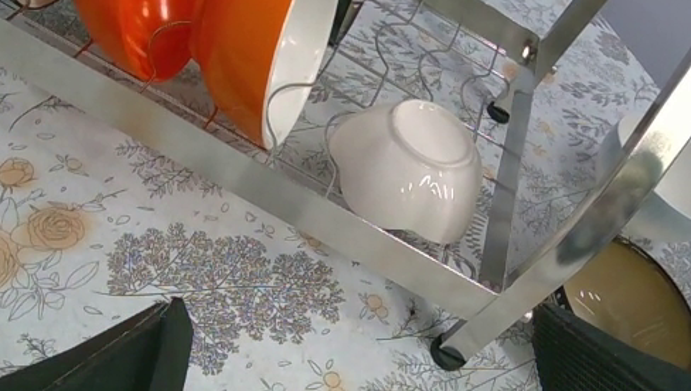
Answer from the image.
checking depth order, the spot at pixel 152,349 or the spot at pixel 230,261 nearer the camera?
the spot at pixel 152,349
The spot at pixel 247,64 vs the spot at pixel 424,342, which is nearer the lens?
the spot at pixel 247,64
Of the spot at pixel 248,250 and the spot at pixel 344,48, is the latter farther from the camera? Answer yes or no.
yes
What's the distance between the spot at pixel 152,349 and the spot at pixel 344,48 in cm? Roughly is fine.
around 42cm
